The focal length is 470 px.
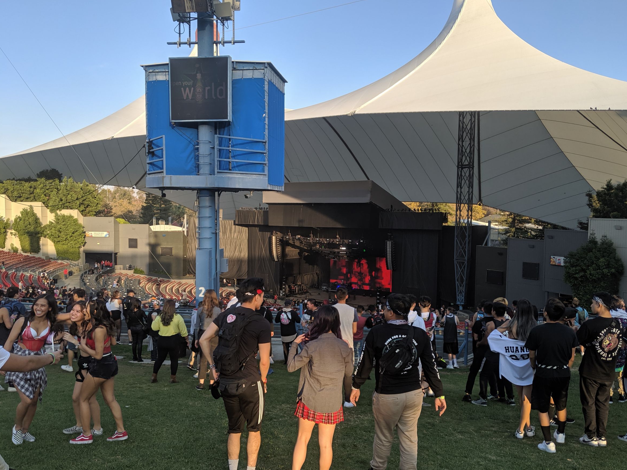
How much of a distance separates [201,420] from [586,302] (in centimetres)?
1654

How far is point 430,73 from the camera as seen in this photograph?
17.0 metres

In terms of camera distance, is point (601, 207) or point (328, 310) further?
point (601, 207)

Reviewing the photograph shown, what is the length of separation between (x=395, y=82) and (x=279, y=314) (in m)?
12.9

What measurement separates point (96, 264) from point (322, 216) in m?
16.1

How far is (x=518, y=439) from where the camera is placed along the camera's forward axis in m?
3.83

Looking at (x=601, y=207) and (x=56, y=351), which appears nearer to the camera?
(x=56, y=351)

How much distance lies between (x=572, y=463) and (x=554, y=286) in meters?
17.0

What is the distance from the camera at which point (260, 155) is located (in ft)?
31.5

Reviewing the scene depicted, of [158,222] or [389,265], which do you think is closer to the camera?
[389,265]

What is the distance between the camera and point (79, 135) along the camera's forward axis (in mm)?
25148

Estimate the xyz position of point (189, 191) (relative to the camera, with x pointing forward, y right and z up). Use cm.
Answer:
(3365, -888, 310)

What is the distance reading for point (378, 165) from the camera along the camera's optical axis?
23.8 m

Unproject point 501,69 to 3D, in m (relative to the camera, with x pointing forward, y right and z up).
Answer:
(15.43, 6.21, 5.46)

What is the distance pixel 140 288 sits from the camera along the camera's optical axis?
73.5ft

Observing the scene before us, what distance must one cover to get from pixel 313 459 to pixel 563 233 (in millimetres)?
18003

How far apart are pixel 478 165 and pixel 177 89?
16.1m

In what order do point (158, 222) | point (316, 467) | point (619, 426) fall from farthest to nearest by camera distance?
point (158, 222) → point (619, 426) → point (316, 467)

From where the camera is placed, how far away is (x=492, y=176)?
72.4 feet

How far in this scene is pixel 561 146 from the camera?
1839 cm

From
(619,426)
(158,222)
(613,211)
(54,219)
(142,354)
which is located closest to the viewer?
(619,426)

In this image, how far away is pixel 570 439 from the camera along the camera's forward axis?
3823 mm

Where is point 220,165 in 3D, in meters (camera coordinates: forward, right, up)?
(9.44, -1.87, 1.39)
